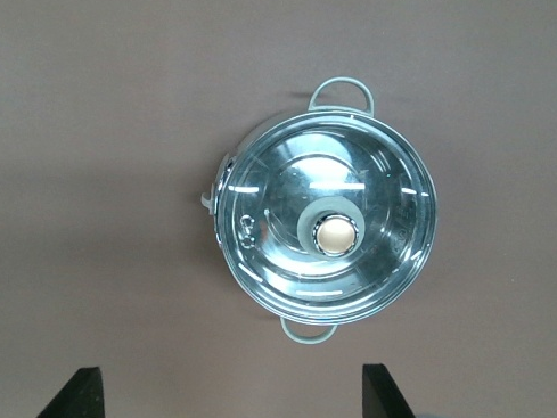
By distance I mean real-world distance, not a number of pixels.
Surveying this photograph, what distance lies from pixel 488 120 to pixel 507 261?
204mm

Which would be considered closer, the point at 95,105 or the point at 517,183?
the point at 95,105

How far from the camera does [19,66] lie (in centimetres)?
55.6

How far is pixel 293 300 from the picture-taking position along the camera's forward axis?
499 millimetres

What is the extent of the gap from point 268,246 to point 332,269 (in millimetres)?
84

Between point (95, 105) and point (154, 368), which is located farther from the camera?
point (154, 368)

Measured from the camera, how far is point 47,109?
56.8 cm

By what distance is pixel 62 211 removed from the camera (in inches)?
23.41

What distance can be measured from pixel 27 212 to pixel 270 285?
0.357 m

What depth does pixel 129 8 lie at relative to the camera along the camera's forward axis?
0.550 meters

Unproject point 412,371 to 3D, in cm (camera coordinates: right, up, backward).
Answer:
(20.1, -24.5, -66.5)

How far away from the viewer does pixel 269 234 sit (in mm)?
546

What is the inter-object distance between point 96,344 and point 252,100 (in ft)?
1.363

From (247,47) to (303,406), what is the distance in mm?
523

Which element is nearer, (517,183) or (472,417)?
(517,183)

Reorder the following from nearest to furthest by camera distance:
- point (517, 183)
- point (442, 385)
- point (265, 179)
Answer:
point (265, 179) < point (517, 183) < point (442, 385)

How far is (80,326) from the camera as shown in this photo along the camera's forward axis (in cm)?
62.5

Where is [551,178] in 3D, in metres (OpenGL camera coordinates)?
(0.378, 0.043, -0.619)

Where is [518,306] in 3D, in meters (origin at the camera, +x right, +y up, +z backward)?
(0.352, -0.144, -0.653)

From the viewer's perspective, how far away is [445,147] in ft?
1.981

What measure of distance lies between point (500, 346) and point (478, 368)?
4.6 cm

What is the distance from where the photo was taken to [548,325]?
662 millimetres

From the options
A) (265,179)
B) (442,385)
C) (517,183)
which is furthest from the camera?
(442,385)
